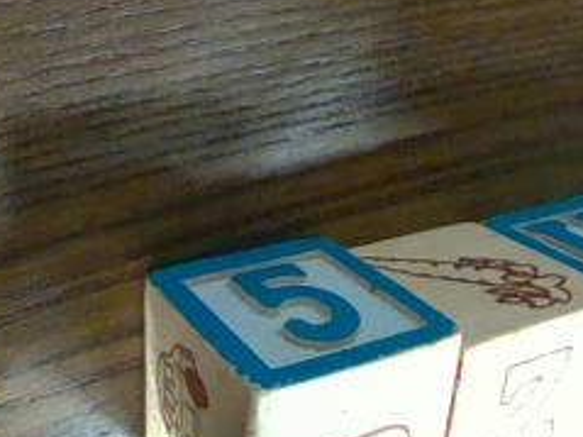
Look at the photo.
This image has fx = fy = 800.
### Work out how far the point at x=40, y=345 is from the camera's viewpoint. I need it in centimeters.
About 10.1 cm from the camera.

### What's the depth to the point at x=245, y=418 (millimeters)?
I'd estimate 85 mm.

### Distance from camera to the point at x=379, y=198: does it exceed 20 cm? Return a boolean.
False

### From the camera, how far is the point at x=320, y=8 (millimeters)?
About 107 mm from the camera.

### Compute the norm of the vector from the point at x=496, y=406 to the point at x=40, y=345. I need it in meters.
roughly 0.059 m

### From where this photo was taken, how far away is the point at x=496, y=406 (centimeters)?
Its depth is about 10.6 cm.

